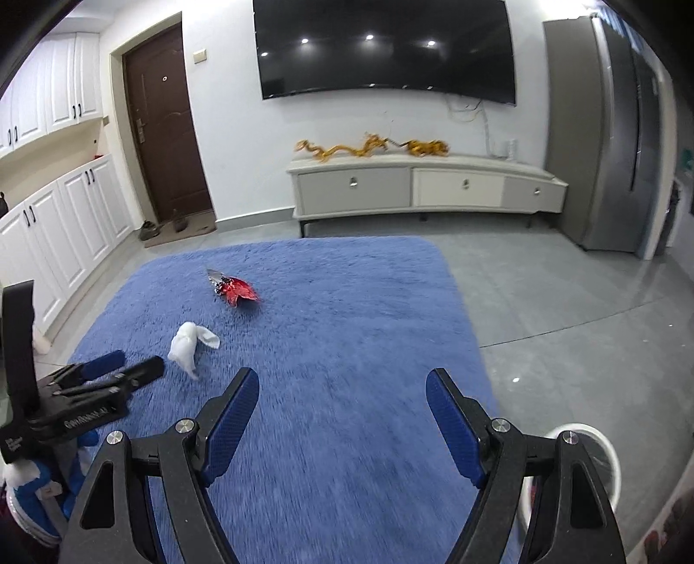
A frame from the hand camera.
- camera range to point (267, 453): 6.7 in
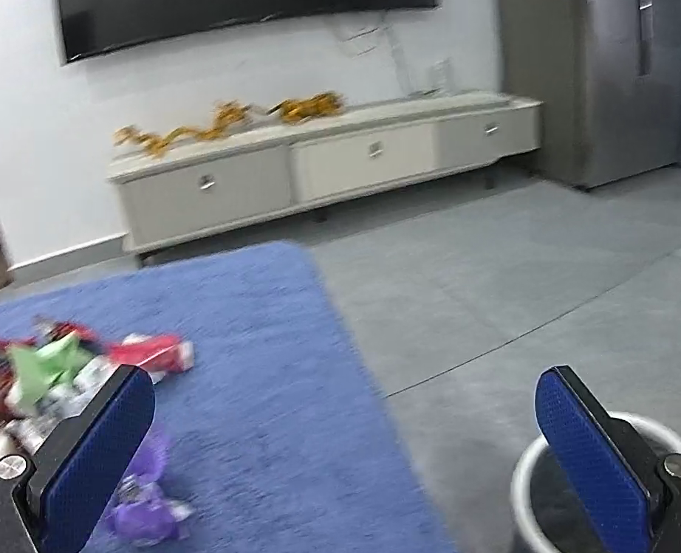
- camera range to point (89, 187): 61.8 in
